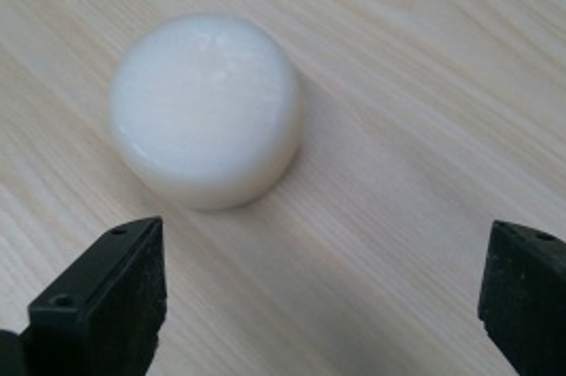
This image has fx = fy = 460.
Judging by the image, how wide do you think the white ball seen at <205, 89> is? Roughly is fine. Say it as you would aloud.
Sixty-one millimetres

Range to the white ball seen at <205, 89>? Roughly is fine. Say it as you would aloud.
One hundred forty-nine millimetres

